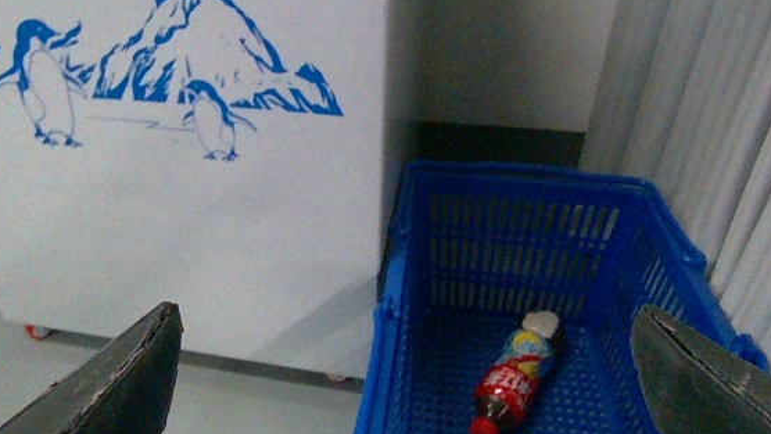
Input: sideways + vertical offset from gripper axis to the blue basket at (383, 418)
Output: Right 1.2 centimeters / down 29.9 centimeters.
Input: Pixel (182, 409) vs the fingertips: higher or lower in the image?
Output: Lower.
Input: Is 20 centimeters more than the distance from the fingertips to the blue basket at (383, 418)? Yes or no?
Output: No.
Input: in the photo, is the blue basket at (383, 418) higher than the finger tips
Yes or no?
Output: No.
